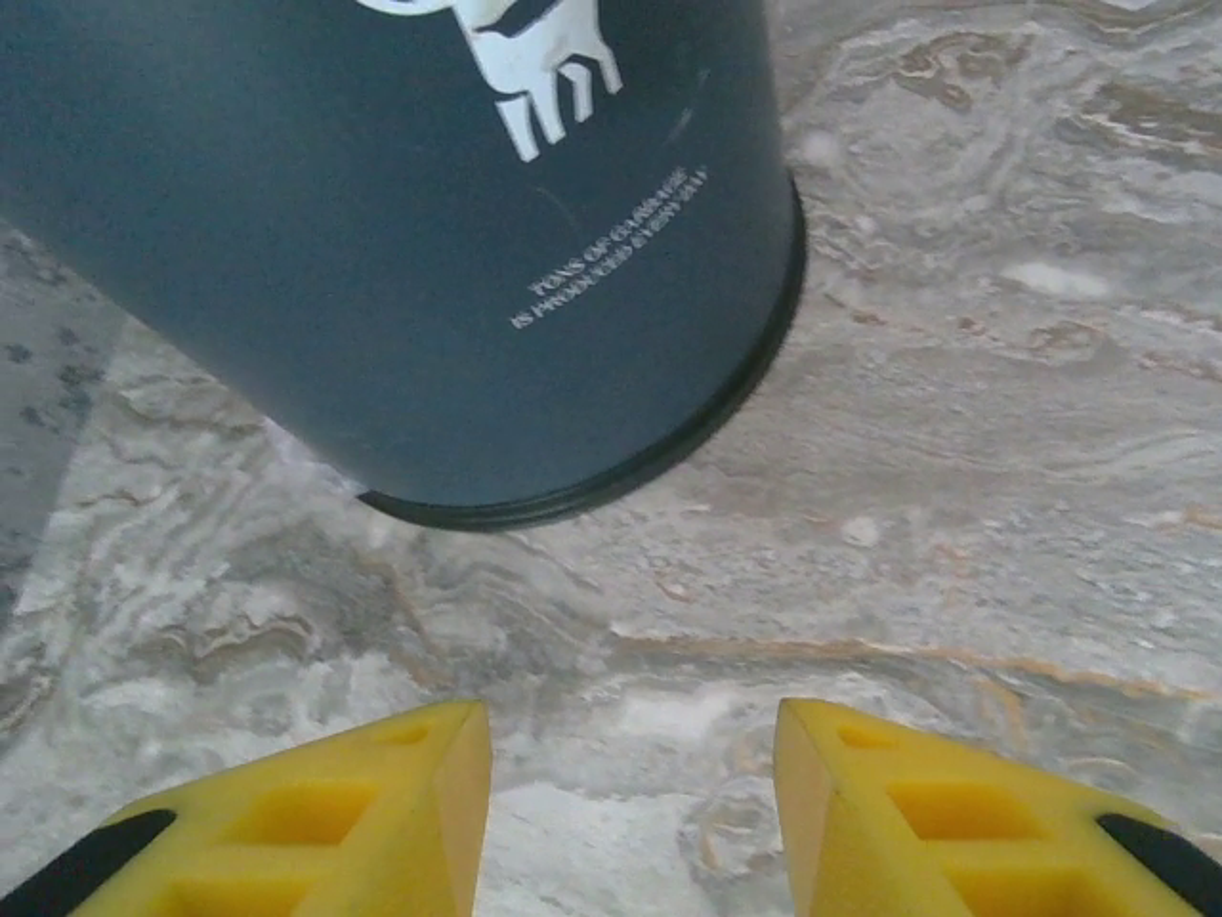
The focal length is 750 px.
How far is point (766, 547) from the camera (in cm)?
24.4
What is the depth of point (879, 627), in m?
0.223
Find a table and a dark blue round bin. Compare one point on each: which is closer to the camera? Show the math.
Table: at (993, 383), depth ≈ 24.7 cm
Dark blue round bin: at (382, 249), depth ≈ 15.9 cm
Comparison: 15.9 < 24.7
Closer: dark blue round bin
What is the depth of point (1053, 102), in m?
0.292
